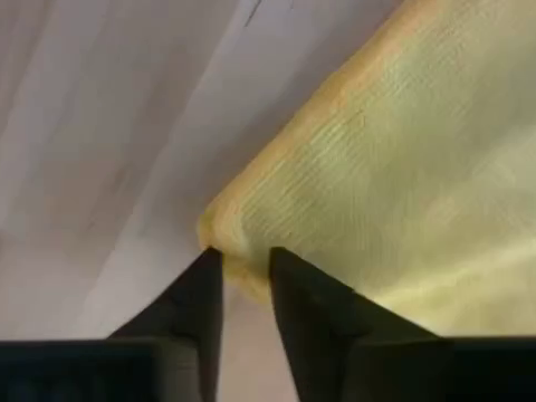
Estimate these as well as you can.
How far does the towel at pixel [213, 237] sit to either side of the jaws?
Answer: 0.013 m left.
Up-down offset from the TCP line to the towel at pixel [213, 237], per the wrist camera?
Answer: 0.005 m up.
